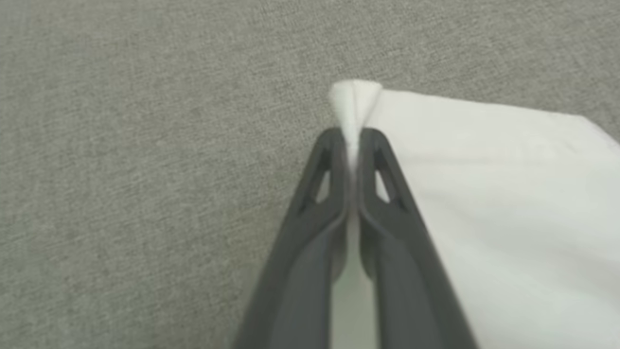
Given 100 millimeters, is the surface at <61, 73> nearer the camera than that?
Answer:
nope
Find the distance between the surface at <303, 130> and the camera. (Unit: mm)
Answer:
172 millimeters
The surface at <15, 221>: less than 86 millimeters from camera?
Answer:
nope
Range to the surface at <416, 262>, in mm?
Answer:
71 millimeters
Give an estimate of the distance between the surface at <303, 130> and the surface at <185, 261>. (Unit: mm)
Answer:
59 millimeters
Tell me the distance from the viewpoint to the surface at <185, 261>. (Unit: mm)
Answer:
161 millimeters
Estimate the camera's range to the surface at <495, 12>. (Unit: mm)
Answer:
181 millimeters
